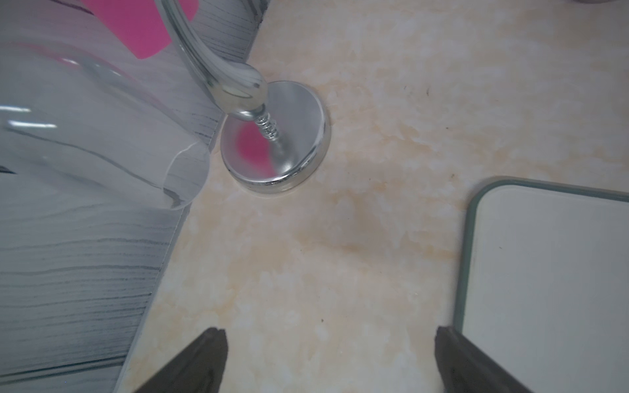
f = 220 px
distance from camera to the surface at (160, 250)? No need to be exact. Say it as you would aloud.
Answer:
Three hundred twenty millimetres
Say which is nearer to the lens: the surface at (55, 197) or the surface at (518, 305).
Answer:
The surface at (518, 305)
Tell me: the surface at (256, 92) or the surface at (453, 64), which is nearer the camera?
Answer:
The surface at (256, 92)
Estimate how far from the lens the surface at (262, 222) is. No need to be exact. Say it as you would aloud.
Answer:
Two hundred sixty-three millimetres
